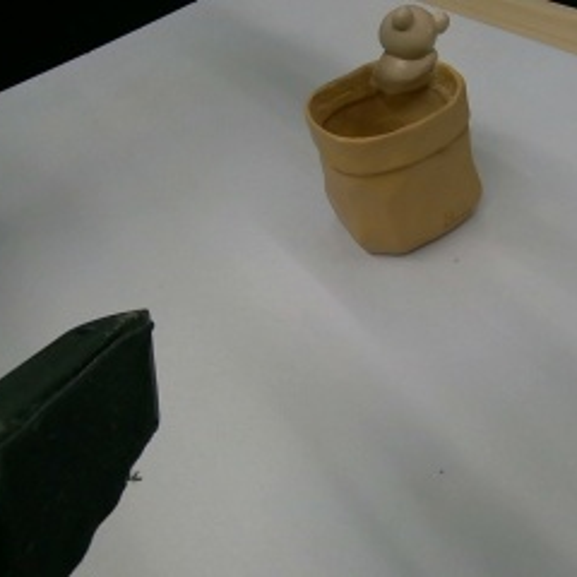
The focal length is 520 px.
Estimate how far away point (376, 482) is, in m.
0.213
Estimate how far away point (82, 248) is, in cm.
33.7
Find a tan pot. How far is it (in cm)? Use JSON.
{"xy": [390, 138], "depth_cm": 22.7}
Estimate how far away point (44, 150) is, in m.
0.423
